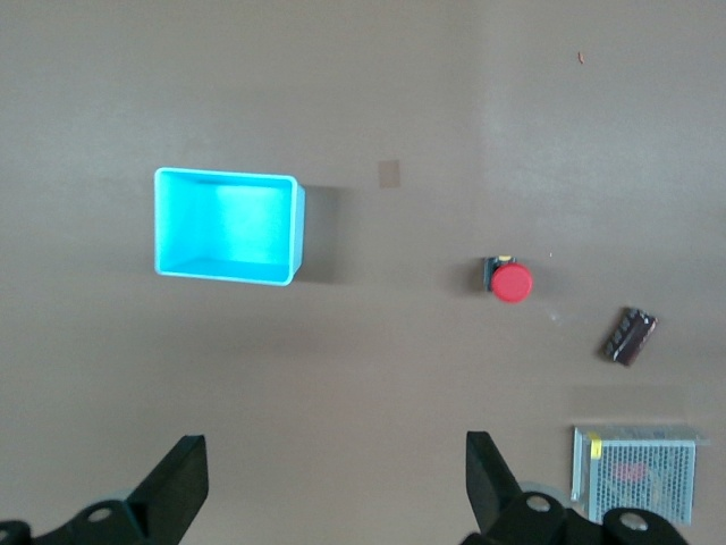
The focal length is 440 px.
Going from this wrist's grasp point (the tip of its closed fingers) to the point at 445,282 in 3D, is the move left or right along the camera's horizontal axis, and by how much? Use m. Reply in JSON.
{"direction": "right", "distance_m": 0.100}

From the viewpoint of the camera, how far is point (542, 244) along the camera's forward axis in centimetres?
48.7

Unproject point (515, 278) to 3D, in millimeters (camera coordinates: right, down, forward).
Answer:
(142, 1, 419)

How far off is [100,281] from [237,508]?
13.33 inches

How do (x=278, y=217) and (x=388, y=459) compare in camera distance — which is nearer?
(x=278, y=217)

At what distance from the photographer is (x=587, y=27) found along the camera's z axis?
1.473 ft

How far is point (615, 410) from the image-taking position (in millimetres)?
510

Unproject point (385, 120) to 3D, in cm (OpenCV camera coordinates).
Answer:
(2.0, -17.1, 48.0)

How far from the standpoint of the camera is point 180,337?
54.0 cm

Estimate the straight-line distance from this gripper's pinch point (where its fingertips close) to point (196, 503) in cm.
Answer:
5.1

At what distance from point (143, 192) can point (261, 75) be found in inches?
7.63

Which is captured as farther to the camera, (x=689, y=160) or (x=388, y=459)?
(x=388, y=459)

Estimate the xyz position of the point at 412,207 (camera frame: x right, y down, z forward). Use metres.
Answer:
(0.051, -0.078, 0.492)

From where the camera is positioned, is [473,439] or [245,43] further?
[245,43]

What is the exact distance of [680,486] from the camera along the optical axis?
491mm

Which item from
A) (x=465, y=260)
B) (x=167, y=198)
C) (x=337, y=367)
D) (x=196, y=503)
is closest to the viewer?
(x=196, y=503)

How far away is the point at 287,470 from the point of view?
0.557 m

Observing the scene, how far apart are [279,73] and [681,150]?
438 millimetres

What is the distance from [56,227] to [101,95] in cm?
16.7

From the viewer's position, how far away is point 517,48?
457 mm

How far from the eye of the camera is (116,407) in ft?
1.843

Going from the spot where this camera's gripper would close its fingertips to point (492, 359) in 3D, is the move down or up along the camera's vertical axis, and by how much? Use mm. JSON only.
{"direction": "down", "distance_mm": 33}

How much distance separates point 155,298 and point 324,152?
0.271 m

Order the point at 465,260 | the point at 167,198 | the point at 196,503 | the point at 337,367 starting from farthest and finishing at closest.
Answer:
the point at 337,367 > the point at 465,260 > the point at 167,198 > the point at 196,503

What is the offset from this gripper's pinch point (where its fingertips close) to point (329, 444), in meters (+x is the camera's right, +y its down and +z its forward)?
(-0.036, 0.146, 0.382)

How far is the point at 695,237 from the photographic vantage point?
473mm

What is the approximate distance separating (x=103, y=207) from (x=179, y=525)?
49.6cm
